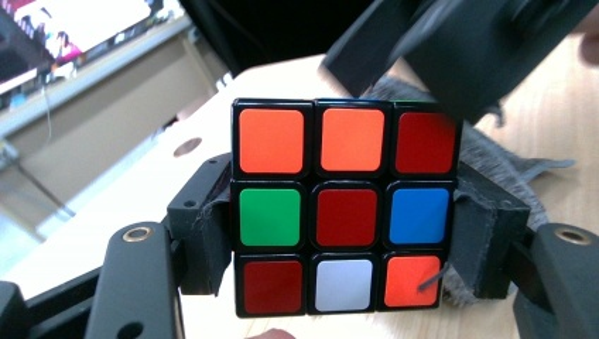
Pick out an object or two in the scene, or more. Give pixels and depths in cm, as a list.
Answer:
- cube [342,212]: 8.6 cm

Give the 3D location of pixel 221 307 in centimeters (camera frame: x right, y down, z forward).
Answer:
(-5.2, 9.4, 20.7)

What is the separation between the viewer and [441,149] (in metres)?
0.083

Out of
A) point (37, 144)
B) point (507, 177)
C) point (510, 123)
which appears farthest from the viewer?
point (37, 144)

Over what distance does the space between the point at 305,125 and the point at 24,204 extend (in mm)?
1568

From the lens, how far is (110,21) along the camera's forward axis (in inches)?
67.55

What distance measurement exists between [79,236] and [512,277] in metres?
0.422

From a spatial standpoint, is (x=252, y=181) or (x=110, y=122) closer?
(x=252, y=181)

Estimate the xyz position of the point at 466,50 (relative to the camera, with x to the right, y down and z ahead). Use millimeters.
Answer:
(35, -24, 62)

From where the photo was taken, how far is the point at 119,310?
51 mm

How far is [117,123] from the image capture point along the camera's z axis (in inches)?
57.92

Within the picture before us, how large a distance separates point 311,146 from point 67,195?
158.8 centimetres

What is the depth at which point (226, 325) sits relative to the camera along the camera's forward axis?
0.194 m

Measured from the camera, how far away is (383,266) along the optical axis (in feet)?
0.292

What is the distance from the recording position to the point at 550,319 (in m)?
0.062

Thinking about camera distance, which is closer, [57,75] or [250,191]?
[250,191]

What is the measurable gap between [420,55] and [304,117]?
3.1 centimetres

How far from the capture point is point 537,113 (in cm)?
23.2
